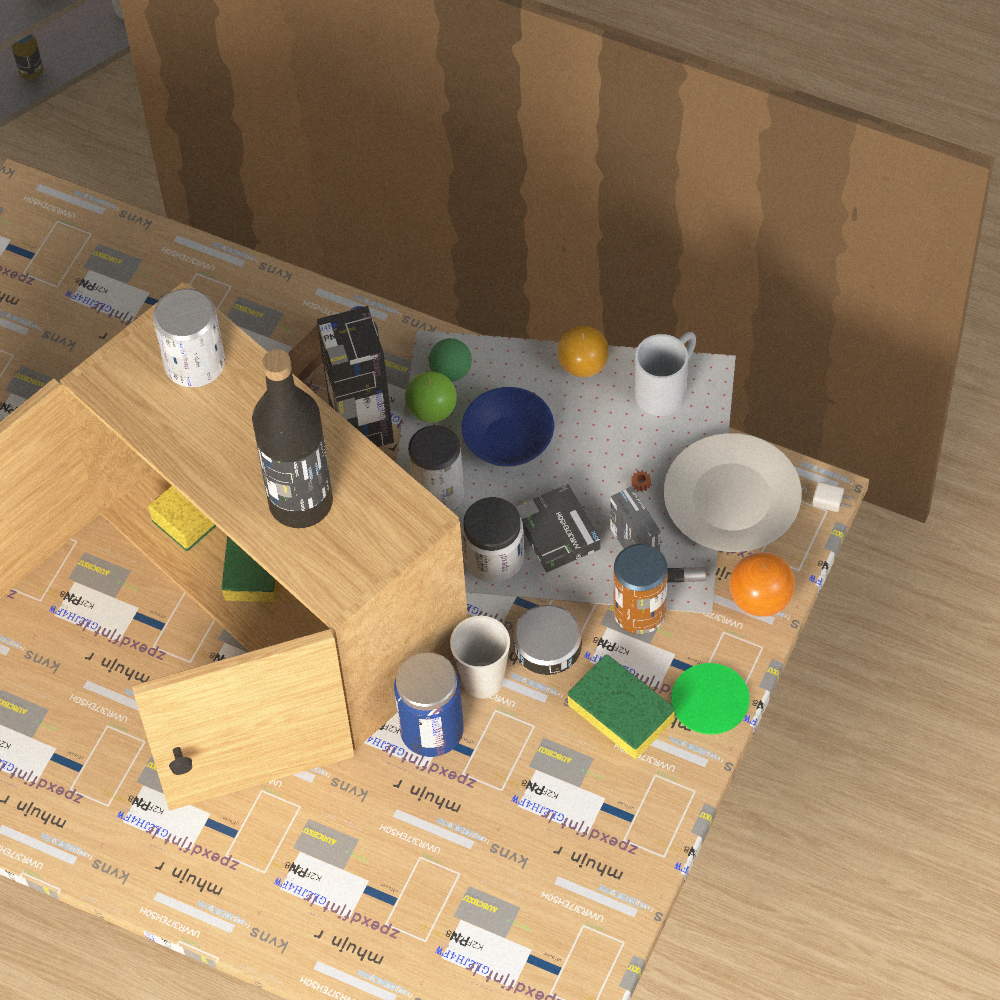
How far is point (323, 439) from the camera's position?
343.5cm

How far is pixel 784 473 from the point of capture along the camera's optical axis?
3.904 metres

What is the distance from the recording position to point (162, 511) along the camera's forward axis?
3.862 m

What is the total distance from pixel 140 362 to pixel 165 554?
0.321m

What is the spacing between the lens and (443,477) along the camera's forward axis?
3.819 metres

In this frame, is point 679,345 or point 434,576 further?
point 679,345

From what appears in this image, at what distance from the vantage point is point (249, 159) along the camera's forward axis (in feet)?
15.124

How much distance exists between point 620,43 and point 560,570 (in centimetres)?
69.8

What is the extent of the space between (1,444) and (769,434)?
1402 mm

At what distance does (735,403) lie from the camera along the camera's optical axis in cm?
457.5

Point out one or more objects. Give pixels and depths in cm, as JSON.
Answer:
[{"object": "sponge", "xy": [621, 706], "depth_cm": 372.3}, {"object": "gear", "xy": [640, 485], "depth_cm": 390.1}]

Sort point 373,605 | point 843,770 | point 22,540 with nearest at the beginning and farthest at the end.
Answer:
point 373,605, point 22,540, point 843,770

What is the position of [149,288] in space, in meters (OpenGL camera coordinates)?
(-0.473, 0.285, -4.096)

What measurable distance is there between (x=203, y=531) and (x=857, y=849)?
111.3 centimetres

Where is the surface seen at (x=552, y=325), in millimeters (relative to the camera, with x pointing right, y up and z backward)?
(80, 266, -4621)

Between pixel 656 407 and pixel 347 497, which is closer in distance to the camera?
pixel 347 497

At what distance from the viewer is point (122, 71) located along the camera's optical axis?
5107mm

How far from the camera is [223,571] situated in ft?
12.544
